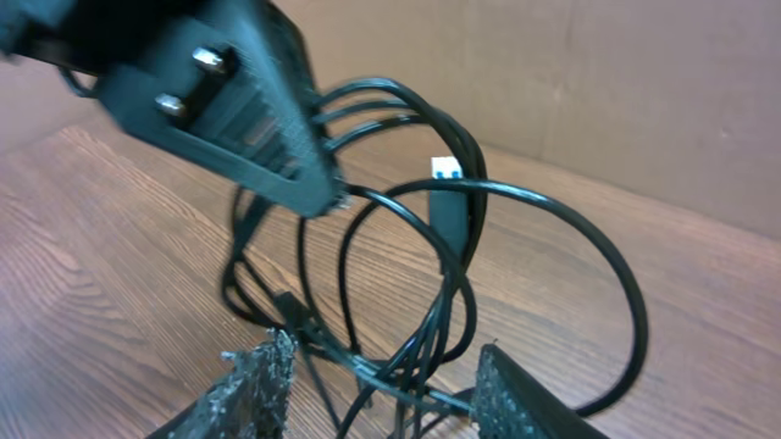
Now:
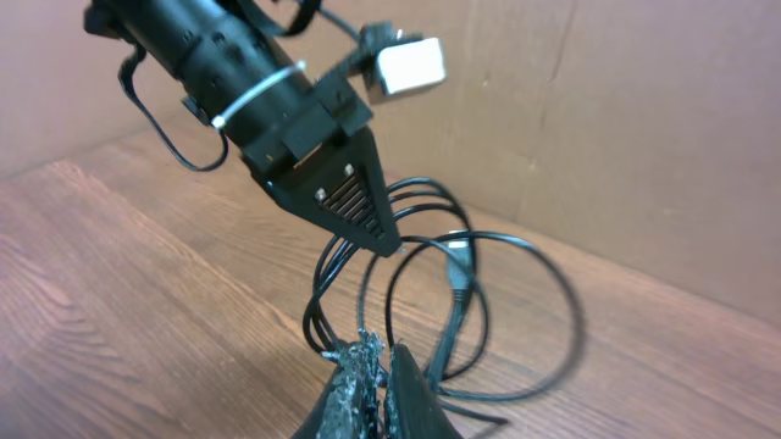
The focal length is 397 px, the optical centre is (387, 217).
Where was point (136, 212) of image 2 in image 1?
[140, 174]
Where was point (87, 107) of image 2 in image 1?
hidden
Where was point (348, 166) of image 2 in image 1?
moved
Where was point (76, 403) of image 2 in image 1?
[84, 364]
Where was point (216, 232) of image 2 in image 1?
[219, 189]
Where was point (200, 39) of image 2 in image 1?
out of view
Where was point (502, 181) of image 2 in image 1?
[523, 114]
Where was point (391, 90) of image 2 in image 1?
moved
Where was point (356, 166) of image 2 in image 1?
moved
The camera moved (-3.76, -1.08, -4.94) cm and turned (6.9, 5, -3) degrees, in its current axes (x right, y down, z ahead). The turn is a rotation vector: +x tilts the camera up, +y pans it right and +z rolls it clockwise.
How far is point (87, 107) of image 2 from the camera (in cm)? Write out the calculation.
Same point in image 1: hidden, so can't triangulate
Depth by eye ≈ 86.8 cm
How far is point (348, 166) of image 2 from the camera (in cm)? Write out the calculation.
Same point in image 1: it moved, so can't triangulate
Depth by eye ≈ 21.8 cm
